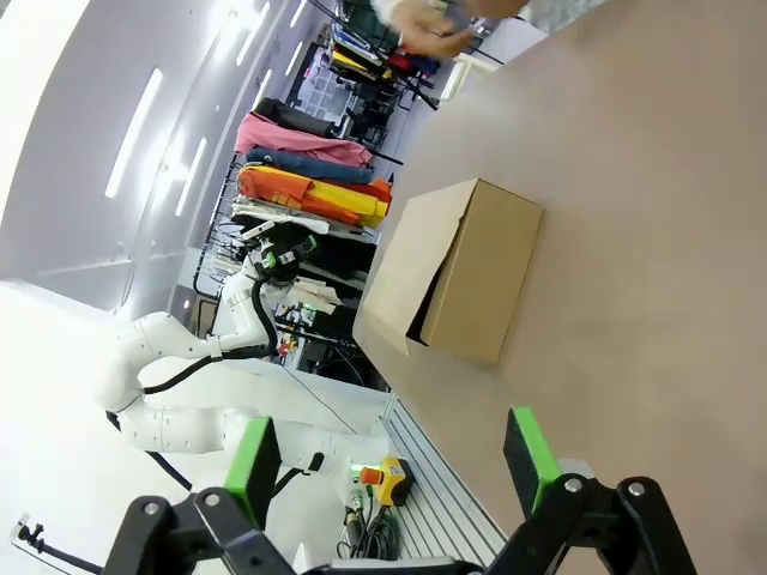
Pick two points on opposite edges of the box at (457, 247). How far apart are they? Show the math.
True span ~ 17.8 cm
Endpoints: (426, 344), (480, 180)
Apparent span = sqrt((480 - 426)**2 + (344 - 180)**2) = 173 px
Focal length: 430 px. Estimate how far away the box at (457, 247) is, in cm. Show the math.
Distance from the camera = focal length * true span / apparent span = 430 * 17.8 / 173 = 44.2 cm
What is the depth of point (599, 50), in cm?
40.0
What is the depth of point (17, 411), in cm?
139.2
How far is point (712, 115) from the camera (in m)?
0.24
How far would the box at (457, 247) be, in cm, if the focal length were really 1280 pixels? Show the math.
Distance from the camera = focal length * true span / apparent span = 1280 * 17.8 / 173 = 131.7 cm
